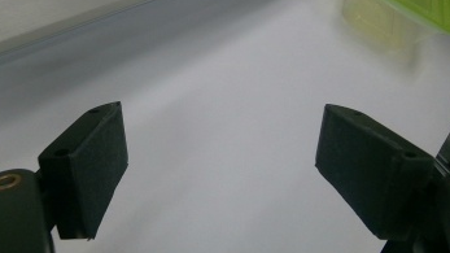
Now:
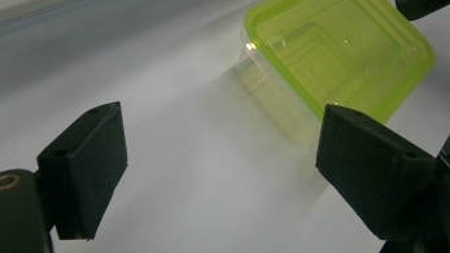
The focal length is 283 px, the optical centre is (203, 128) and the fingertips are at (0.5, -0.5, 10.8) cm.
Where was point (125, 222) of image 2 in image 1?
[129, 224]
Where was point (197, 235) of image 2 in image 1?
[198, 238]
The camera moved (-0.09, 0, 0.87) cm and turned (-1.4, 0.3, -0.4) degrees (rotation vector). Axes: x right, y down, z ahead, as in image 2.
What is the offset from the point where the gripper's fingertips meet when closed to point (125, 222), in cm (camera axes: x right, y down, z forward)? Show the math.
Same point in image 1: (129, 224)
Lens distortion: small
Corrected for the turn = (129, 224) rotated by (1.4, -0.3, 0.4) degrees = (127, 216)
Shift in y = 216 - 222 = -6 px, too small to triangulate
Depth ~ 15.6 cm
Right of the camera = (x - centre x) * depth / focal length = (125 - 203) * 15.6 / 283 = -4.3 cm
Down from the camera = (y - centre y) * depth / focal length = (222 - 128) * 15.6 / 283 = 5.2 cm
Offset = (right, down, depth) - fingertips = (-4.3, 5.2, 15.6) - (0.5, -0.5, 10.8) = (-4.8, 5.7, 4.8) cm
Between the fingers? no
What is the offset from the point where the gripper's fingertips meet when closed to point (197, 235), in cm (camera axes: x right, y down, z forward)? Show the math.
Same point in image 1: (198, 238)
Lens distortion: small
Corrected for the turn = (198, 238) rotated by (1.4, -0.3, 0.4) degrees = (196, 230)
Shift in y = 230 - 235 = -5 px, too small to triangulate
Depth ~ 16.4 cm
Right of the camera = (x - centre x) * depth / focal length = (197 - 203) * 16.4 / 283 = -0.3 cm
Down from the camera = (y - centre y) * depth / focal length = (235 - 128) * 16.4 / 283 = 6.2 cm
Offset = (right, down, depth) - fingertips = (-0.3, 6.2, 16.4) - (0.5, -0.5, 10.8) = (-0.8, 6.7, 5.6) cm
Between the fingers? no
